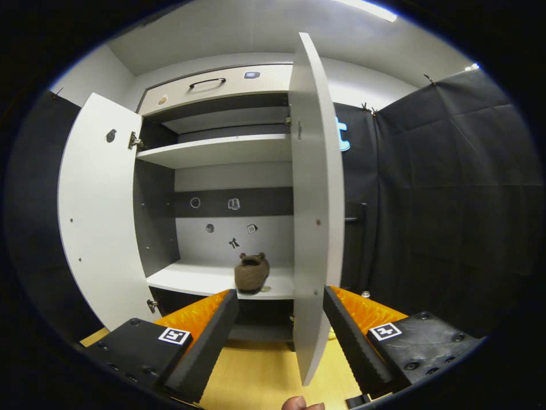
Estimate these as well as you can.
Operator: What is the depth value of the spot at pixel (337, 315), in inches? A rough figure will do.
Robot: 4 in.
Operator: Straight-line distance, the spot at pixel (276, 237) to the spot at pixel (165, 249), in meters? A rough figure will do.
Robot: Straight line: 0.45 m.
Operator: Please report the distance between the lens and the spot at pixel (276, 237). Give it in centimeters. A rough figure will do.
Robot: Around 71 cm.
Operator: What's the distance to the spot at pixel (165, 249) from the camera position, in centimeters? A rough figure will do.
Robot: The camera is 61 cm from the spot at pixel (165, 249).
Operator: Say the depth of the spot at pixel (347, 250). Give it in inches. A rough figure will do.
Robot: Roughly 41 in.
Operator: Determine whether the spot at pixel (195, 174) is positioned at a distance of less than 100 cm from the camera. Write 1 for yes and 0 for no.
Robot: 1
